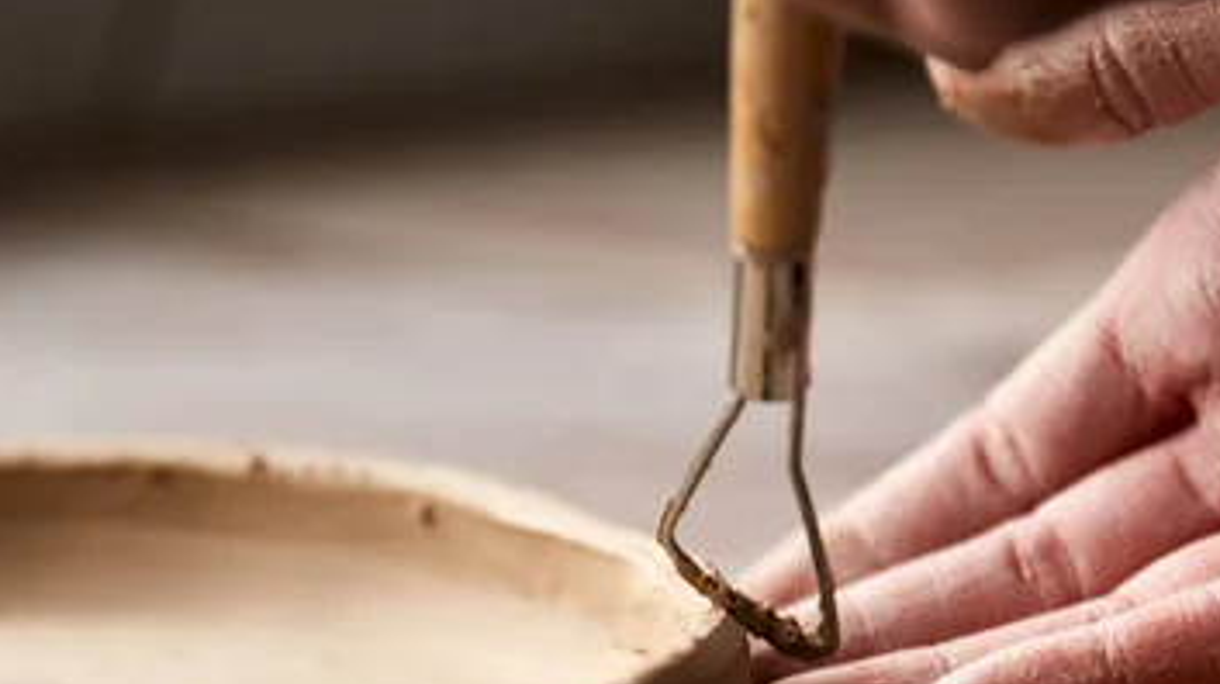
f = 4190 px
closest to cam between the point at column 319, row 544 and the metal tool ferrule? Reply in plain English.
Looks like the metal tool ferrule.
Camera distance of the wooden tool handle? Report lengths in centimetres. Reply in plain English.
The camera is 59.6 centimeters from the wooden tool handle.
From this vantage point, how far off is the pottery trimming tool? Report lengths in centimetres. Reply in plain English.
Approximately 61.7 centimeters.
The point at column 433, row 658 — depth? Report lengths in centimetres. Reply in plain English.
It's about 68.9 centimeters away.
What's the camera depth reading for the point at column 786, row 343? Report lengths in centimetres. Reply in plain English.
I'd estimate 62.2 centimeters.
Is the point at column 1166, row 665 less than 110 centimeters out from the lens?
yes
